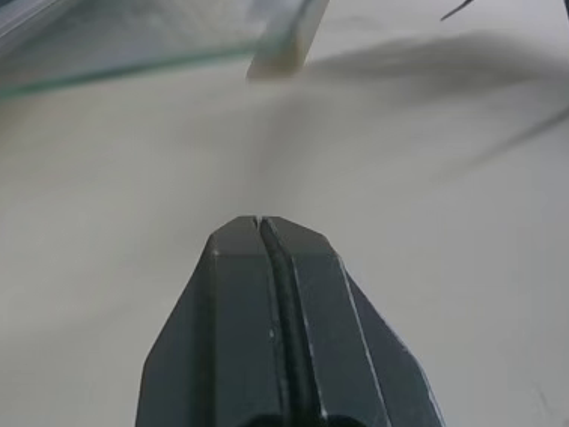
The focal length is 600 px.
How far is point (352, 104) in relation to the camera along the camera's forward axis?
31.2cm

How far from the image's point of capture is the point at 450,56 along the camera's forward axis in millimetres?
374

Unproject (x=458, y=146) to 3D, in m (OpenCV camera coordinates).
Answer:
(0.085, -0.033, 0.304)

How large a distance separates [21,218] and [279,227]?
0.15m

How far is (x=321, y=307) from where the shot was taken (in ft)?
0.23

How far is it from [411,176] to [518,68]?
15.5 cm

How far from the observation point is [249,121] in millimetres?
279

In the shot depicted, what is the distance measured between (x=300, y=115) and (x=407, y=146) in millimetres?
53

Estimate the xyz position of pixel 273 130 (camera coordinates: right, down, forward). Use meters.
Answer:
(-0.006, -0.039, 0.278)

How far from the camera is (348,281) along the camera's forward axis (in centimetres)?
7.4

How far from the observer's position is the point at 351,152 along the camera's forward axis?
0.28 meters

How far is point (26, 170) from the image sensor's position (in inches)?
8.52

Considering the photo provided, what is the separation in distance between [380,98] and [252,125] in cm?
8.3

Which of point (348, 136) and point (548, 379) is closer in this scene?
point (548, 379)

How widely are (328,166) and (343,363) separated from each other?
0.21 meters

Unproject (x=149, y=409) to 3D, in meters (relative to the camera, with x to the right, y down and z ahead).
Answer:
(-0.014, 0.021, 0.061)

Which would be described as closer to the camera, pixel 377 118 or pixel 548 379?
pixel 548 379

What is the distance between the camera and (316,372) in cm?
6.2

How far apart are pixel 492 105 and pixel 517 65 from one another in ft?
0.19

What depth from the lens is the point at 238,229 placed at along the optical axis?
84 mm
